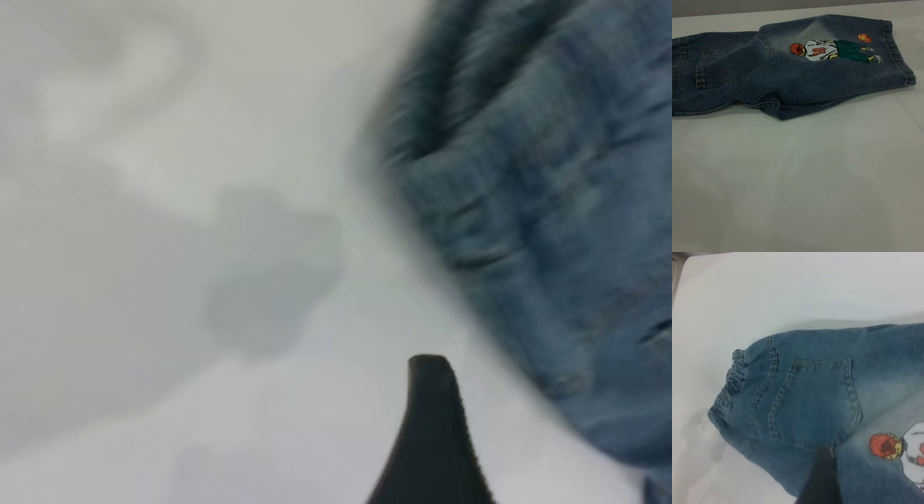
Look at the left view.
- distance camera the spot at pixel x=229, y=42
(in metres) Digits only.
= 0.189
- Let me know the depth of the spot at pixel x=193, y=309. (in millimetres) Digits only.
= 197
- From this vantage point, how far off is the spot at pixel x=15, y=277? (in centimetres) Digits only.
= 16.9
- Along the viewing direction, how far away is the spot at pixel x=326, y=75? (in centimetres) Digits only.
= 20.7
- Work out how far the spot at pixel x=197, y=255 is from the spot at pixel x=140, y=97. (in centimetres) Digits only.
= 4.8
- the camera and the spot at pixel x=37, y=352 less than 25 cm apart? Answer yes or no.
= Yes.
